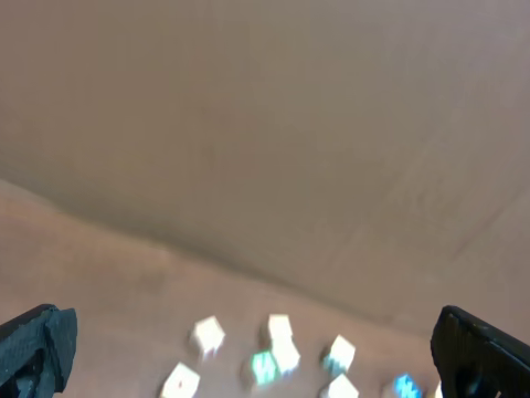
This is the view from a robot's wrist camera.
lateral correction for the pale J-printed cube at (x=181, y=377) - left
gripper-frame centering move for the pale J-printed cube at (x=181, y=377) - left: 65 mm; down: 276 mm
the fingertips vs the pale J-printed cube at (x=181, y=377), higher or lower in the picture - higher
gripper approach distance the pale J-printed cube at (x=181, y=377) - 196 mm
